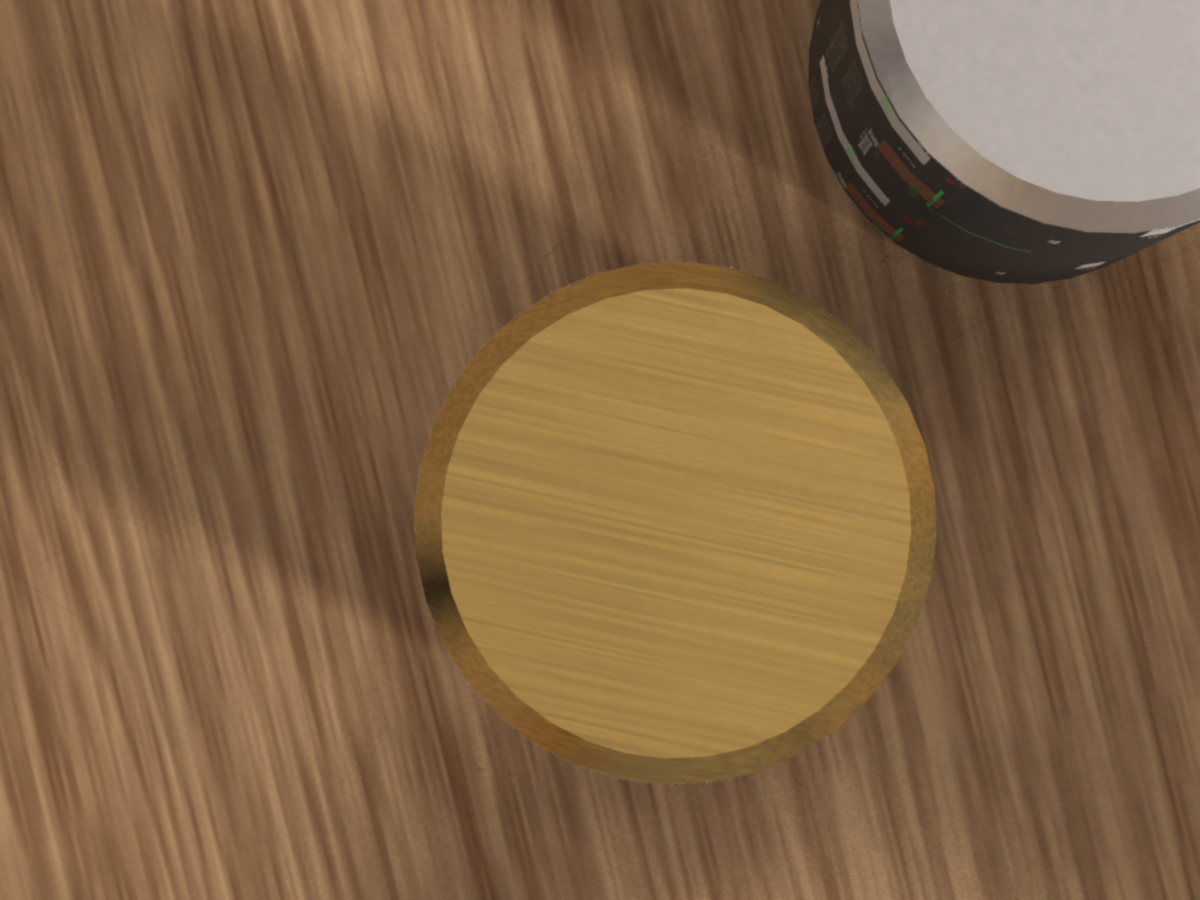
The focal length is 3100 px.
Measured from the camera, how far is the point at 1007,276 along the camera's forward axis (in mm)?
525

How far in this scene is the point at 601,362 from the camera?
0.435 m

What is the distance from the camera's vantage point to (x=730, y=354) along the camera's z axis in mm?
435

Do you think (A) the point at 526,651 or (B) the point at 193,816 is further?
(B) the point at 193,816

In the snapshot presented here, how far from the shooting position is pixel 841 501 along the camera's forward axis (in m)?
0.435

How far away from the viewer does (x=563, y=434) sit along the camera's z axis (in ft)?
1.427

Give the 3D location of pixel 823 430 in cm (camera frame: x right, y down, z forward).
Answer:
(3.1, -0.3, 43.5)

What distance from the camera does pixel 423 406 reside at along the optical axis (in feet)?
1.788

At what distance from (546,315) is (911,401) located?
125 mm

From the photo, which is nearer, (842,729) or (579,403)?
(579,403)

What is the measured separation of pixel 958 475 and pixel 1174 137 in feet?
0.396

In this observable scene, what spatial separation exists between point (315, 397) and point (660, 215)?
0.069 m

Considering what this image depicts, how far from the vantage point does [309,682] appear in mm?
544

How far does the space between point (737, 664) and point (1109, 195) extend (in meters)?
0.084

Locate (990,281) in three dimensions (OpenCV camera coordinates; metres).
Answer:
(0.068, -0.029, 0.540)

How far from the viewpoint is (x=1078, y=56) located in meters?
0.436

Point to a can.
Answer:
(675,523)

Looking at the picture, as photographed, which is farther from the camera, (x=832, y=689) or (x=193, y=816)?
(x=193, y=816)
